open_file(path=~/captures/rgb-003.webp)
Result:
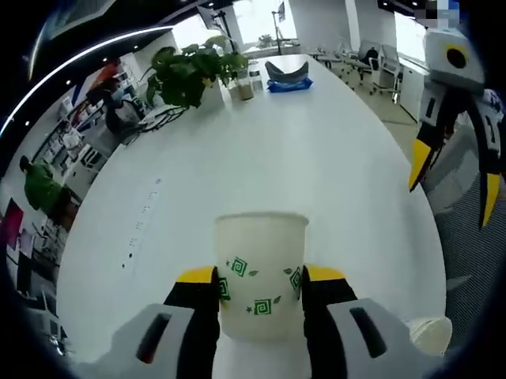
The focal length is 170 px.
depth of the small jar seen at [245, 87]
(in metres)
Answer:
0.556 metres
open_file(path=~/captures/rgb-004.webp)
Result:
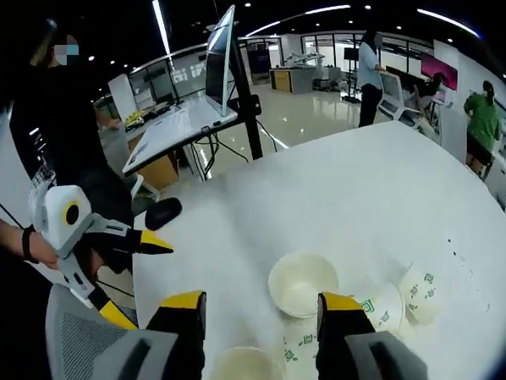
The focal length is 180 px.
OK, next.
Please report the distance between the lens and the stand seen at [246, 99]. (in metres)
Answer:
0.447 metres
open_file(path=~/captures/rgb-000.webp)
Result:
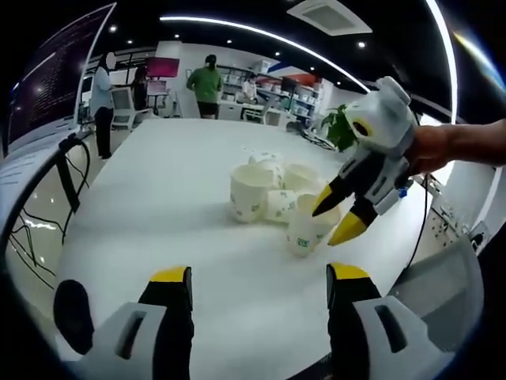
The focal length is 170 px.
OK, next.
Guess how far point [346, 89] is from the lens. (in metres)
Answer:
4.422 metres
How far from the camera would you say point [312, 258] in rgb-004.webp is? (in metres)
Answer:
0.172 metres
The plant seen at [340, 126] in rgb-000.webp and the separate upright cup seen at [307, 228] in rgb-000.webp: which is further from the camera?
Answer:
the plant
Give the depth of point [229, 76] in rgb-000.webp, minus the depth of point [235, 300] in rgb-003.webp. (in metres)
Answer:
3.940 metres
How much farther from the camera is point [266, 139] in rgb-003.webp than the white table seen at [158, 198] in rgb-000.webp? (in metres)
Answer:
0.089 metres
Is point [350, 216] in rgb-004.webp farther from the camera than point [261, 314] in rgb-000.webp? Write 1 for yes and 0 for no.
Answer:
1
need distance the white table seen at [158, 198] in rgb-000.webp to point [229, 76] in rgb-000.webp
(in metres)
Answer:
5.043 metres
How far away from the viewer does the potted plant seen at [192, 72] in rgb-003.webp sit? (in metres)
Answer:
0.391 metres
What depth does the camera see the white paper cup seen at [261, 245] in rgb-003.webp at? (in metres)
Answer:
0.087 metres
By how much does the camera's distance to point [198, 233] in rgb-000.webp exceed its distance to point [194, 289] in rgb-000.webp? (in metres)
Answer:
0.078 metres
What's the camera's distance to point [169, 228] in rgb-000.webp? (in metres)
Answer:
0.241 metres
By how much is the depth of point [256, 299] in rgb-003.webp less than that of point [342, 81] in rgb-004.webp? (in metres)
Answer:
3.458 metres
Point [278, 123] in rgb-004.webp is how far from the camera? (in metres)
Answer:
2.519 metres
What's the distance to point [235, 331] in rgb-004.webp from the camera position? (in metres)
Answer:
0.180 metres
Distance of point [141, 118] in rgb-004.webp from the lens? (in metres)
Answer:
1.467 metres
